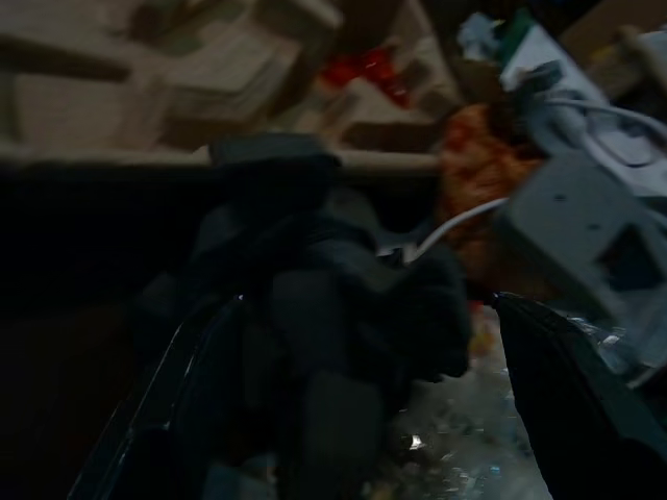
Question: Give the depth of pixel x=216, y=48 relative to the camera. (in millimetres) A rough figure will do.
Answer: 210 millimetres

Question: Compute the depth of pixel x=152, y=416 in camera coordinates. (in millimetres) A rough figure will do.
Answer: 65 millimetres

Question: I'd like the distance from the camera to pixel x=257, y=236. (in millimetres) A rough figure will do.
Answer: 146 millimetres

Question: Let me know whether pixel x=588, y=219 is farther from the camera than 470 millimetres.
Answer: nope

Question: Please estimate how far pixel x=347, y=138 lies from pixel x=588, y=219. (in millimetres) A rough figure will do.
Answer: 136 millimetres

Question: distance camera pixel x=347, y=138
(in millimetres) A rough figure will do.
Answer: 255 millimetres

Question: What's the camera depth reading for pixel x=140, y=428, in millimetres? A rough figure will do.
Answer: 63 millimetres

Question: Pixel x=520, y=164 — depth, in millimetres? A rough figure will do.
Answer: 240 millimetres

